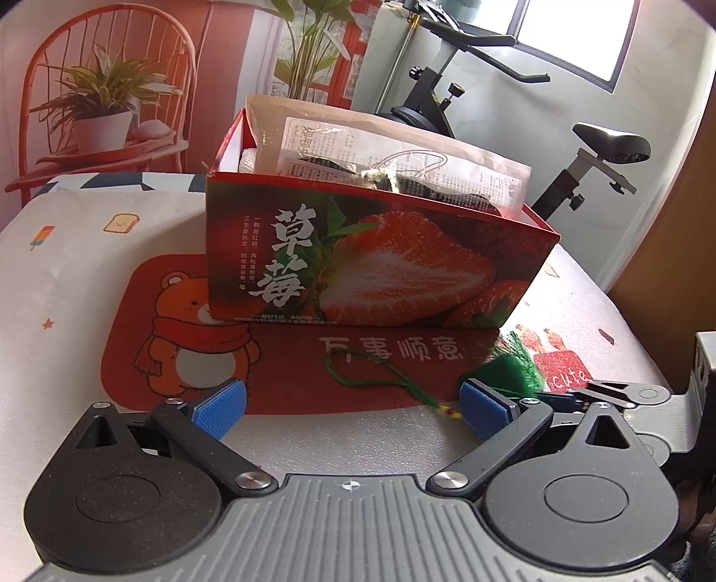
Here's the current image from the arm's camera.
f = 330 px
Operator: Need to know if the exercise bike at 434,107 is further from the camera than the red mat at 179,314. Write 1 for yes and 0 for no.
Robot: 1
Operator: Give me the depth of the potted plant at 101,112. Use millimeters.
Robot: Around 475 mm.
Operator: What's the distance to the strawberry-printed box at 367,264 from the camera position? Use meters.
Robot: It's 0.257 m away.
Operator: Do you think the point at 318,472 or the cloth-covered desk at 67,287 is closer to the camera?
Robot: The point at 318,472 is in front.
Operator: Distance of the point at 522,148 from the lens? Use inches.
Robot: I'd say 41.8 in.
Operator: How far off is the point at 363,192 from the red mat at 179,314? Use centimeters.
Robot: Straight line: 18.4 cm.
